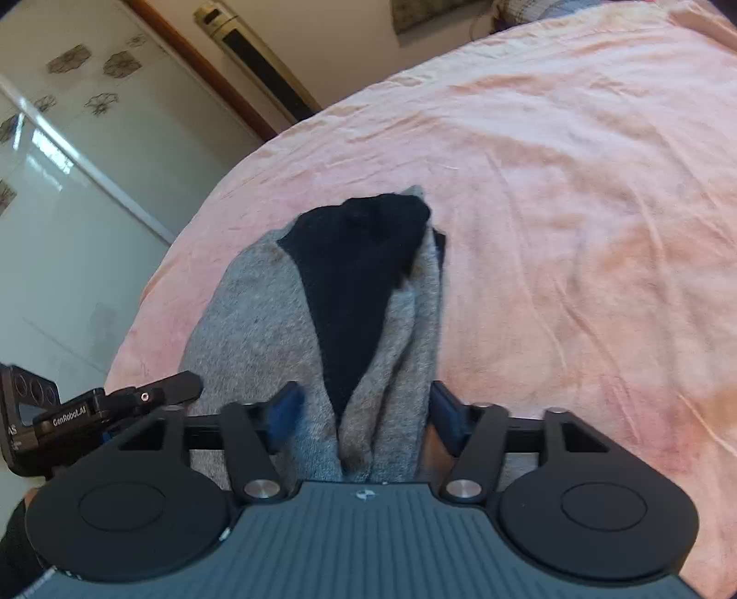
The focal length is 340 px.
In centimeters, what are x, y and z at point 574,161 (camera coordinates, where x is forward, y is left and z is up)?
(17.7, -13.6, 9.6)

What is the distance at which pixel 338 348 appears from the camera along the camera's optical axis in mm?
161

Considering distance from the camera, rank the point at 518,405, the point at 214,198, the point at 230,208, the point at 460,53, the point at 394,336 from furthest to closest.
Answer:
the point at 214,198 → the point at 230,208 → the point at 460,53 → the point at 394,336 → the point at 518,405

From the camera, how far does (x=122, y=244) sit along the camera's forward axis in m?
0.799

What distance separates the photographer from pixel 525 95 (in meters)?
0.249

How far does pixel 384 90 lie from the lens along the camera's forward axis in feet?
1.546

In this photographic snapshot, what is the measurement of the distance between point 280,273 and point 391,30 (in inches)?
49.51

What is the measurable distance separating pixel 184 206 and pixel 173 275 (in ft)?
2.131

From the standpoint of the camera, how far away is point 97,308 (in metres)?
0.711

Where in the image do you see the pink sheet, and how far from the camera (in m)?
[576,208], 0.159 m

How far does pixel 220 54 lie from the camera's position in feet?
3.559

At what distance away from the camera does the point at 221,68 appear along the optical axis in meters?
1.141

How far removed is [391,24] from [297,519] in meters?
1.399

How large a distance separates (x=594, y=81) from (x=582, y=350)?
257mm

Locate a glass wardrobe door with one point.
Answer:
[69, 184]

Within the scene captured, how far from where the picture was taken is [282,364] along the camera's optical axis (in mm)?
166

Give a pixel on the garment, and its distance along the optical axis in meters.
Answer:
(258, 314), 0.199 meters

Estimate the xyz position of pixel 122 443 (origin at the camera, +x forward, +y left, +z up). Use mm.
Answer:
(64, 59, -33)

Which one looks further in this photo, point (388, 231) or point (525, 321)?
point (388, 231)

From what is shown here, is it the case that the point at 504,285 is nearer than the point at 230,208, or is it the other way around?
the point at 504,285
